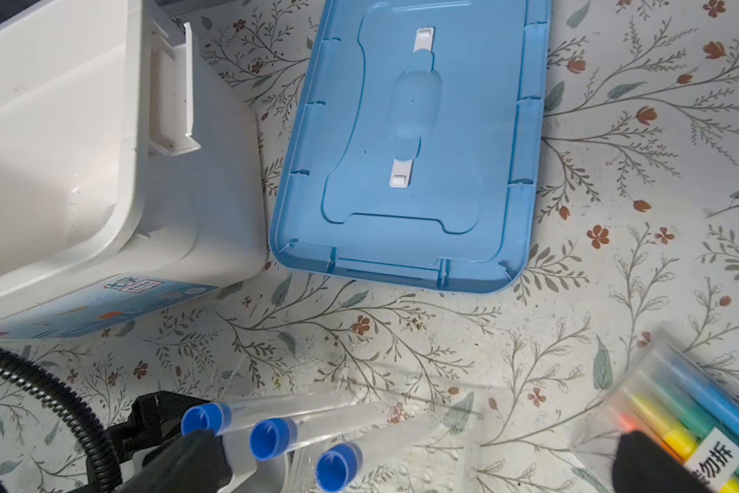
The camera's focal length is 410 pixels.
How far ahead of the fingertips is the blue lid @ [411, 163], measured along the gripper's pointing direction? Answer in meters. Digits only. 0.304
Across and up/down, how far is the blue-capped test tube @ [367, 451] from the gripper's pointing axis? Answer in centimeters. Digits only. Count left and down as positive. 2.1, 8.9
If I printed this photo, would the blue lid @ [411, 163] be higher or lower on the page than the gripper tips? higher
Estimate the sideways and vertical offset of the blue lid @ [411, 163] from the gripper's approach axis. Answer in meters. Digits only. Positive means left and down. 0.001, 0.040
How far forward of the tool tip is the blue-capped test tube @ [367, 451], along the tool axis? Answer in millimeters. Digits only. 64
